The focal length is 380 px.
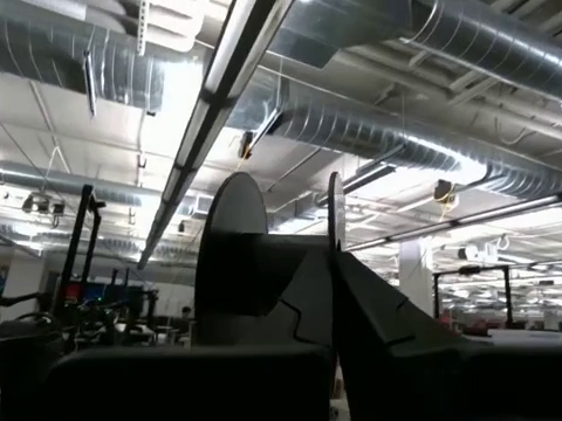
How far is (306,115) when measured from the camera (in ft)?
9.315

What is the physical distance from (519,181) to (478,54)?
2.037 metres

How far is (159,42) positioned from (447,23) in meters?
1.657

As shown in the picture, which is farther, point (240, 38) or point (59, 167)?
point (59, 167)

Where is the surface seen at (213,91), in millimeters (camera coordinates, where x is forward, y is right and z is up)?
(2091, -370, 656)

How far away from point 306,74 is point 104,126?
7.533 feet

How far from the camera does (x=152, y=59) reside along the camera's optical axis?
7.746 ft

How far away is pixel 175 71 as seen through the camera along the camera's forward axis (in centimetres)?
245.3

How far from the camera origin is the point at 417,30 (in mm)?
1803

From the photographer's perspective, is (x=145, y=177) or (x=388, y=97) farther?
(x=145, y=177)

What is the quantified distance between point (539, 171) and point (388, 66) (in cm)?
191.8

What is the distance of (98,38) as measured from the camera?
2.307 metres

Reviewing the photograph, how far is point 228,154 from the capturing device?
13.805ft

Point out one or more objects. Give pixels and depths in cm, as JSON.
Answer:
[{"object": "ceiling", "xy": [397, 197], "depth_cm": 497.9}]

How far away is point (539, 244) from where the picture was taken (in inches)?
194.79

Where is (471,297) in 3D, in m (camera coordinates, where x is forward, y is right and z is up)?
(4.775, 2.439, -1.117)

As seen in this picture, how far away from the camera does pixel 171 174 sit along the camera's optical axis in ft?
11.209

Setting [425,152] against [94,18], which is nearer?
[94,18]
